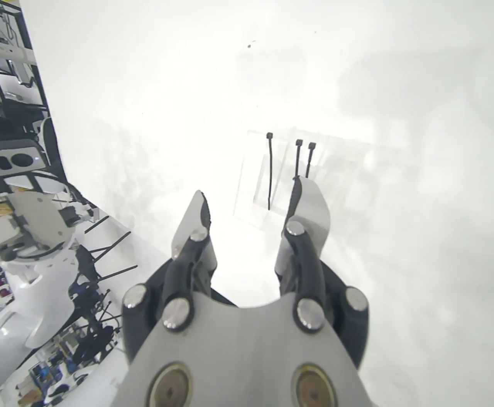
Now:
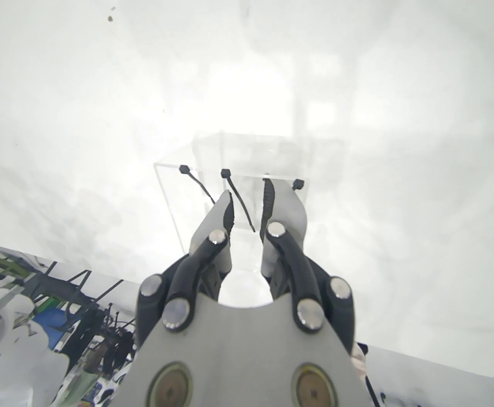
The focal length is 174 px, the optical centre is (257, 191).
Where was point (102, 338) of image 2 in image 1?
[86, 322]
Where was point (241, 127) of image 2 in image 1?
[312, 124]
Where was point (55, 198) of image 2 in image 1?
[144, 157]
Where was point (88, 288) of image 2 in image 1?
[98, 266]
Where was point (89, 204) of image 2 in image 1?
[166, 167]
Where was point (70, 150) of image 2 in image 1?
[177, 122]
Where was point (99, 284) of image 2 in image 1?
[109, 266]
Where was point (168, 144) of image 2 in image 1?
[250, 129]
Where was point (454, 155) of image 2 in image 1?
out of view
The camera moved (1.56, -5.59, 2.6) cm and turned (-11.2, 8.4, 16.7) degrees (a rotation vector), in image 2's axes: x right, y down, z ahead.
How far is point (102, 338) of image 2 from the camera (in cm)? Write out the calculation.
In image 1: (86, 322)
Lens distortion: small
Without the rotation = (86, 322) rotated by (11.2, -8.4, -16.7) degrees = (103, 333)
Shift in y = 333 - 338 = -5 px, too small to triangulate
Estimated depth ≈ 313.9 cm
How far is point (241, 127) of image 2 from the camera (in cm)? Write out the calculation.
In image 1: (312, 124)
Lens distortion: small
Without the rotation = (312, 124) rotated by (11.2, -8.4, -16.7) degrees = (262, 73)
Shift in y = 73 - 127 = -54 px
Pixels from centre = 73 - 191 = -118 px
Depth = (focal length · move down - pixels from centre · move ahead) / shift = (174 · (-5.59) - (-118) · 2.6) / (-54) = (-972.66 - (-306.8)) / (-54) = -665.86 / (-54) = 12.3 cm
